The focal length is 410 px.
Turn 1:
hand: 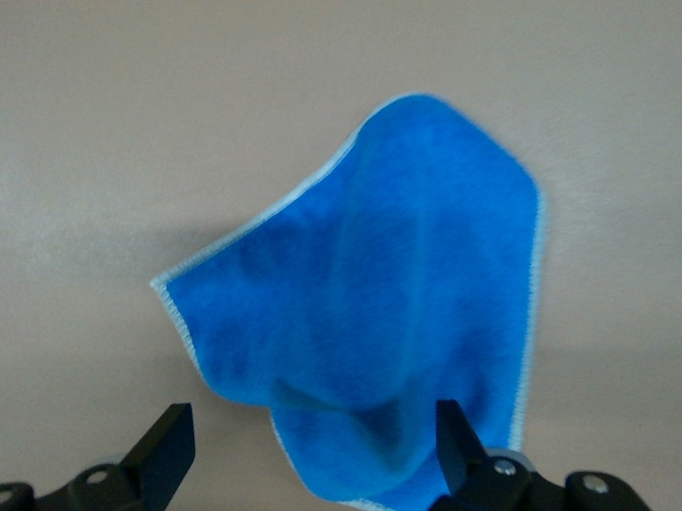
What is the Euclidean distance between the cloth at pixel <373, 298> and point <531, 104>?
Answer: ~12.5cm
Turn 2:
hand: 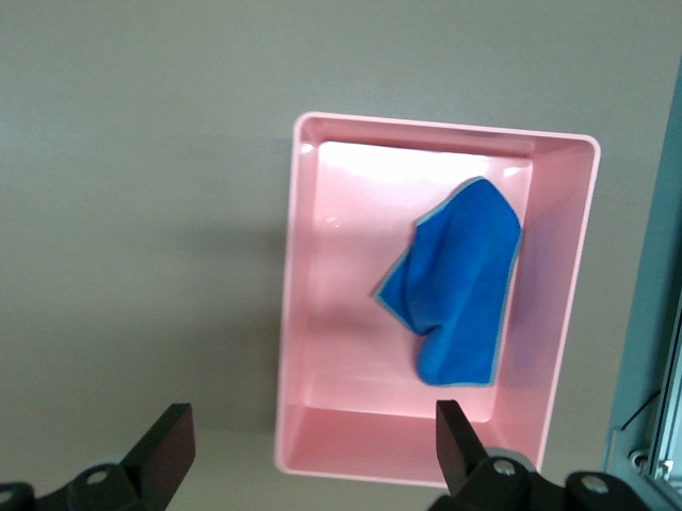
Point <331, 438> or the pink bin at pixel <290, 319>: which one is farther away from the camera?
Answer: point <331, 438>
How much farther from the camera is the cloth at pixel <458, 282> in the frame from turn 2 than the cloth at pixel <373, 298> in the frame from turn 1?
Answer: 18.3cm
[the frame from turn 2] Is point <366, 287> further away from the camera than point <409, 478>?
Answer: yes
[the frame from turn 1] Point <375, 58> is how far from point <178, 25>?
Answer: ~10.9cm
